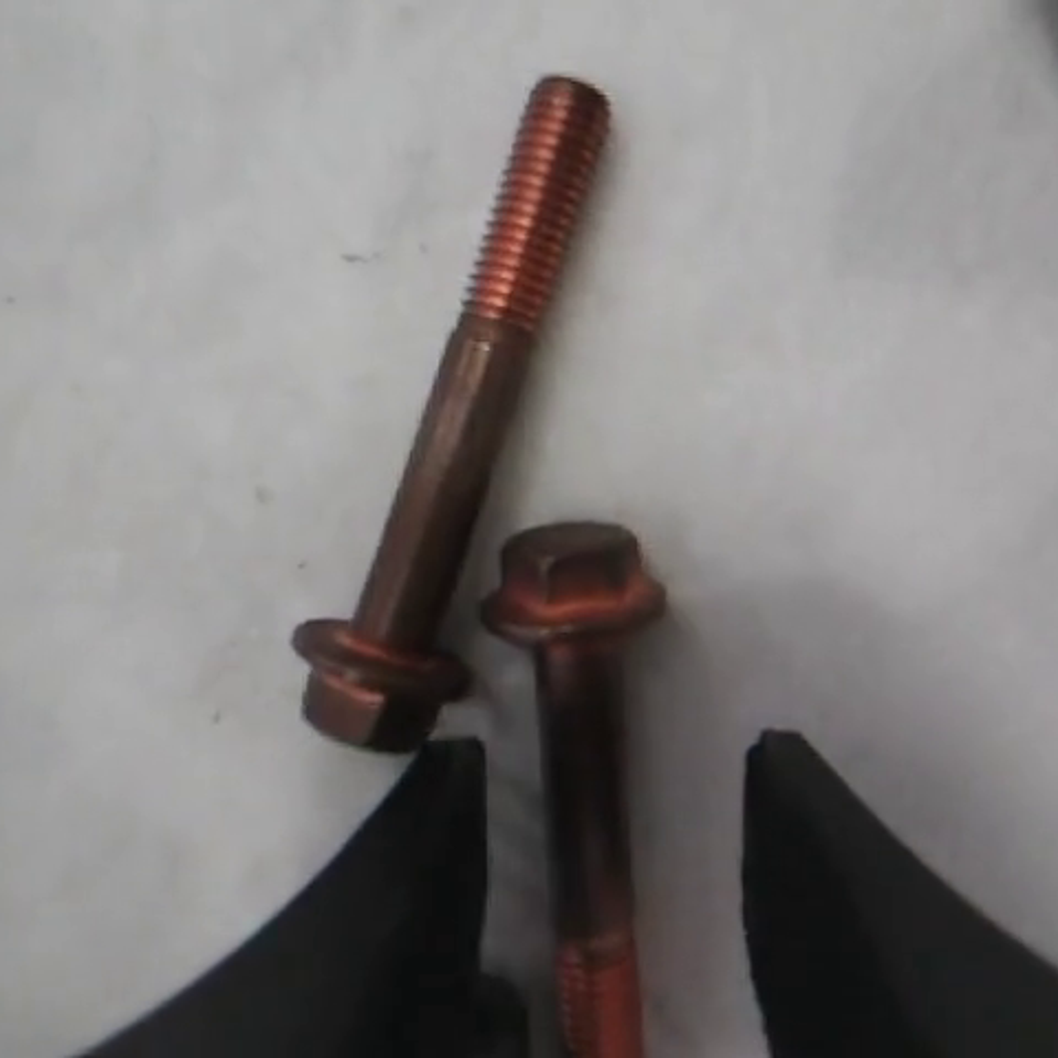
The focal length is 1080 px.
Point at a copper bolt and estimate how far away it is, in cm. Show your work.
Position in the image: (576, 664)
Edges: (555, 970), (577, 523)
Size in pixels = √((577 - 555)² + (970 - 523)²) = 448 px
Physical size ≈ 4.9 cm
Depth = focal length · physical size / size in pixels = 1080 · 4.9 / 448 = 11.8 cm
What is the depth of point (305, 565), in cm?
12.6
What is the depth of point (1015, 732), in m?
0.127
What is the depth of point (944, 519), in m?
0.124
